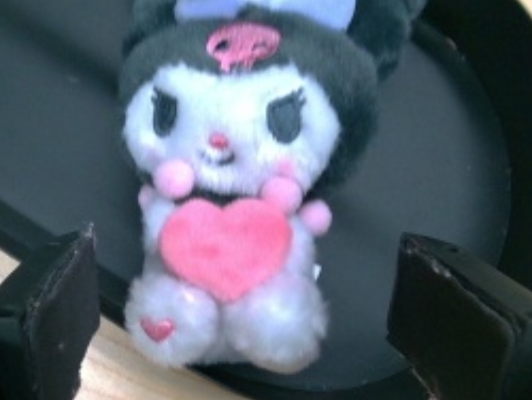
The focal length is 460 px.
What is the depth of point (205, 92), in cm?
11.3
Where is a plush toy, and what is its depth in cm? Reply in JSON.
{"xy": [254, 69], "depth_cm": 11.2}
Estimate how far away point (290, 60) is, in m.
0.112
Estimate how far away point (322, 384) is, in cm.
15.7
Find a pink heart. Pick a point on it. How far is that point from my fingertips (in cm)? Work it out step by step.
Where the fingertips would meet: pixel (242, 273), depth: about 11.2 cm
Pink heart: pixel (224, 243), depth: about 10.8 cm
Ahead = object depth - fingertip depth = 10.8 - 11.2 = -0.4 cm
Right of the fingertips: about -0.4 cm
Down from the fingertips: about -0.7 cm
Distance = sqrt(ahead^2 + right^2 + down^2) = sqrt((-0.4)^2 + (-0.4)^2 + (-0.7)^2) = 0.9 cm
